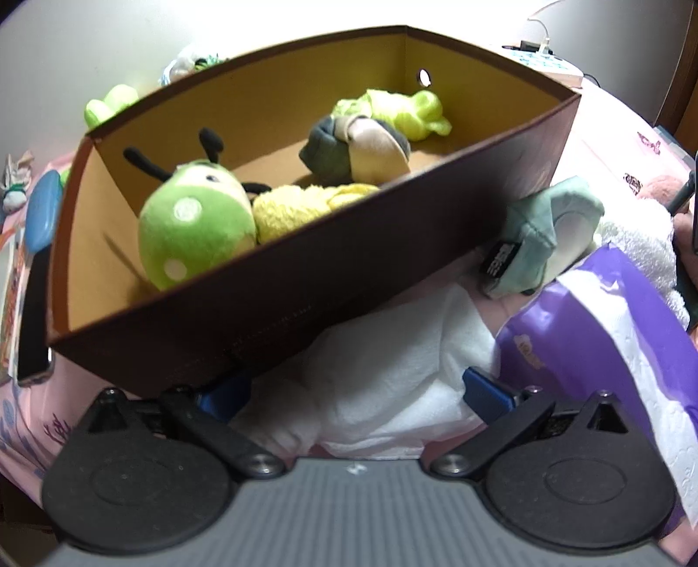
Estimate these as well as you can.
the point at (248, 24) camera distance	37.6 centimetres
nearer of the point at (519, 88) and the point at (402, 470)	The point at (402, 470)
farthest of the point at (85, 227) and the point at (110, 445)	The point at (85, 227)
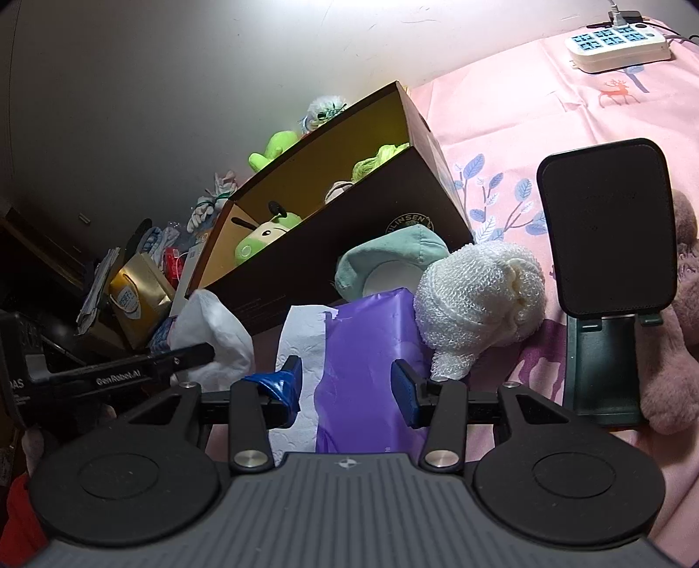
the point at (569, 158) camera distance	11.7 centimetres
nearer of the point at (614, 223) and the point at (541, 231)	The point at (614, 223)
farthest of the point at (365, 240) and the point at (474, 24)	The point at (474, 24)
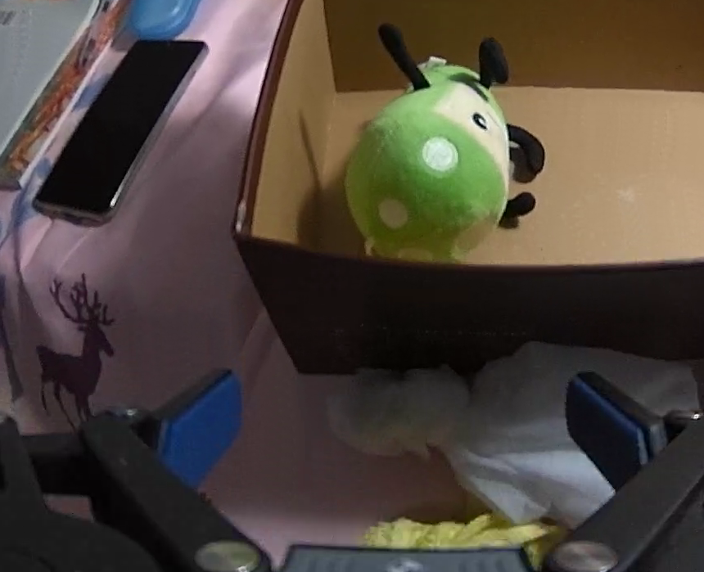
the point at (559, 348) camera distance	22.3 centimetres
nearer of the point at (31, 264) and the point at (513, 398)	The point at (513, 398)
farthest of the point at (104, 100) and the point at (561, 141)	The point at (104, 100)
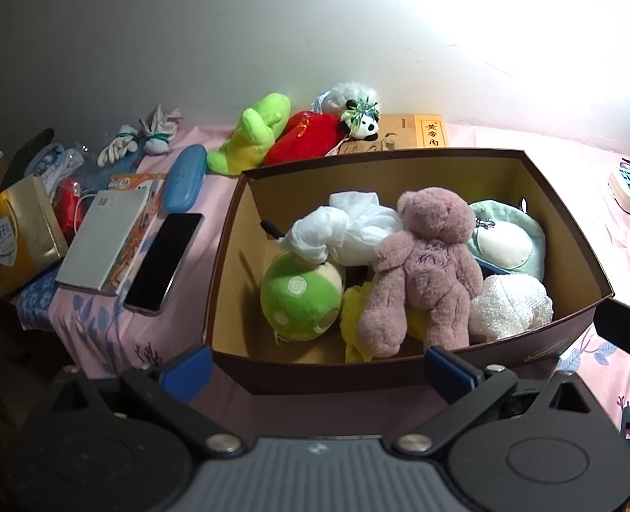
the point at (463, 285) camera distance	25.7 centimetres
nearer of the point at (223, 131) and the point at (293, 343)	The point at (293, 343)
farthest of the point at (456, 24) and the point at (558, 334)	The point at (456, 24)
